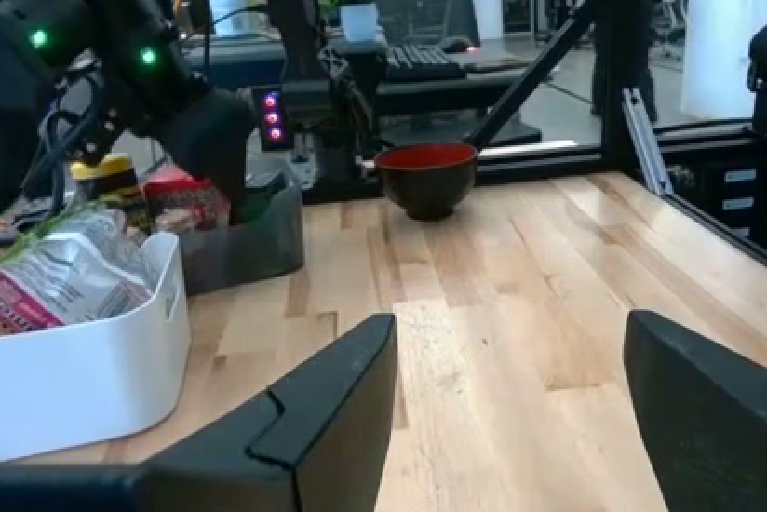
Along the gripper frame's vertical axis, how far is the white bin at (17,395) from where the gripper points? Answer in cm. Round it.
Down by 14 centimeters.

Checking alignment with the white bin at (17,395): does the arm go left or right?
Left.

Along the line the hand is pointing, how far ahead of the fingertips does the white bin at (17,395) lie? Answer in cm. Round it.
18 centimeters.

